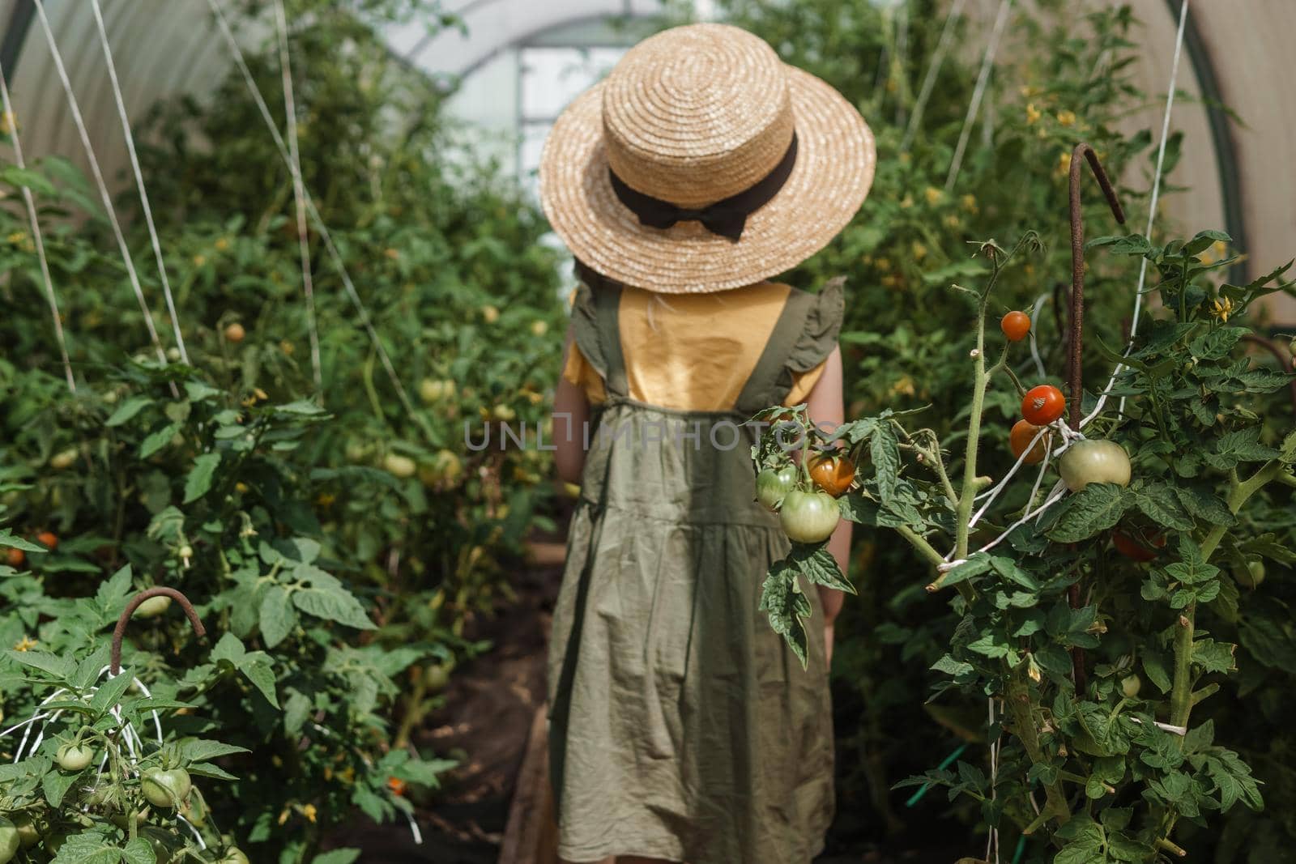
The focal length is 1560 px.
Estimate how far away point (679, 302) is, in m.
1.672
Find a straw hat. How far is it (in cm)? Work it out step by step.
Location: (704, 163)
Edges: (541, 187), (872, 142)
Span in pixels = sqrt((872 - 541)^2 + (187 - 142)^2) = 334 px
Physical span: about 35.5 cm
Depth = focal length * physical span / span in pixels = 1560 * 35.5 / 334 = 165.8 cm
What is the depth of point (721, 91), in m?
1.611
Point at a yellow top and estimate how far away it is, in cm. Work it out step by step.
Location: (692, 347)
Edges: (563, 371), (824, 360)
Span in pixels = sqrt((824 - 563)^2 + (371 - 360)^2) = 261 px
Physical span: about 27.9 cm
Depth = focal length * physical span / span in pixels = 1560 * 27.9 / 261 = 166.8 cm
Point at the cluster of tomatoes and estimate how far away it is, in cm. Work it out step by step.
Location: (807, 498)
Edges: (778, 513), (854, 466)
Span in pixels = sqrt((854 - 778)^2 + (513 - 466)^2) = 89 px
Physical span: about 7.1 cm
Depth = focal length * physical span / span in pixels = 1560 * 7.1 / 89 = 124.4 cm
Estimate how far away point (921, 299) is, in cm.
211.9
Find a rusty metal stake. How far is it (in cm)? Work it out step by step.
Location: (1079, 324)
Edges: (1079, 689), (1082, 142)
Span in pixels = sqrt((1082 - 1079)^2 + (689 - 142)^2) = 547 px
Physical span: about 43.9 cm
Depth = focal length * physical span / span in pixels = 1560 * 43.9 / 547 = 125.2 cm
